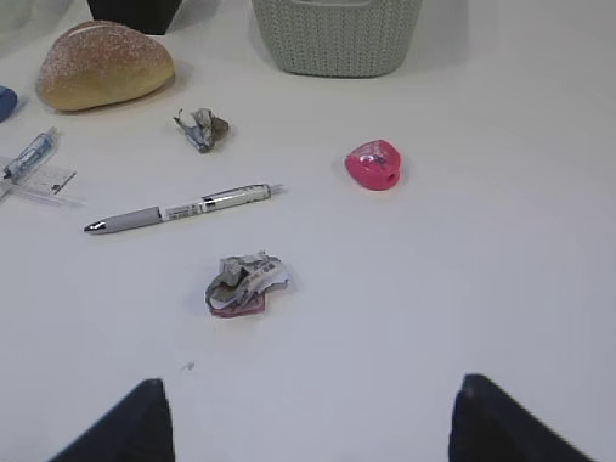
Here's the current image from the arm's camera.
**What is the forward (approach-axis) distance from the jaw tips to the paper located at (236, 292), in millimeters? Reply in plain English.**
Along the tool axis, the paper located at (236, 292) sits beyond the tool tip by 239 mm.

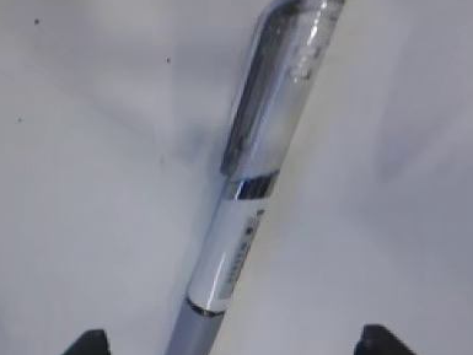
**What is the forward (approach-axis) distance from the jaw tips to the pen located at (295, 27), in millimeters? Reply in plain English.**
Along the tool axis, the pen located at (295, 27) sits beyond the tool tip by 44 mm.

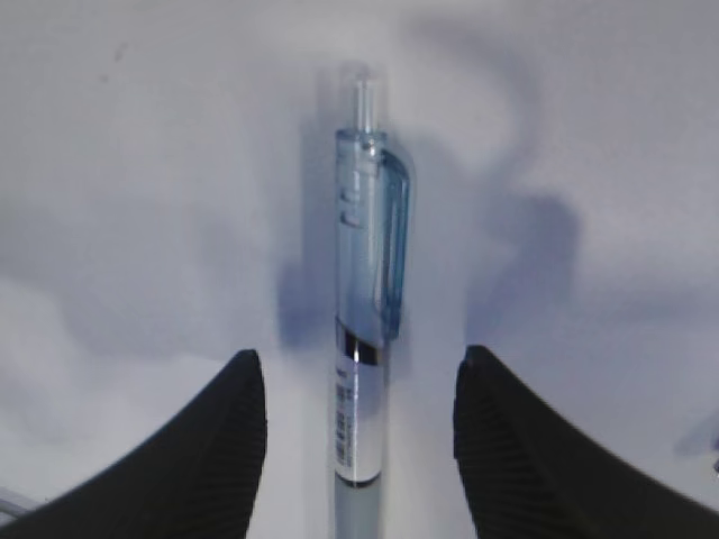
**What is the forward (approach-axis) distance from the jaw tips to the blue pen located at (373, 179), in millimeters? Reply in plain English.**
Along the tool axis, the blue pen located at (373, 179) sits beyond the tool tip by 12 mm.

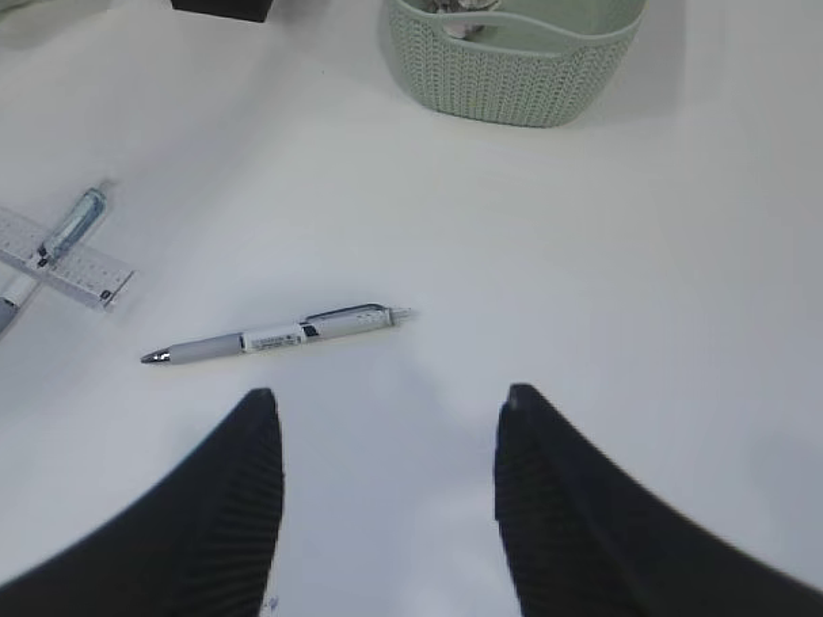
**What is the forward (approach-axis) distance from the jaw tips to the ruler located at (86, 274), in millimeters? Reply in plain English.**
Along the tool axis, the ruler located at (86, 274) sits beyond the tool tip by 260 mm.

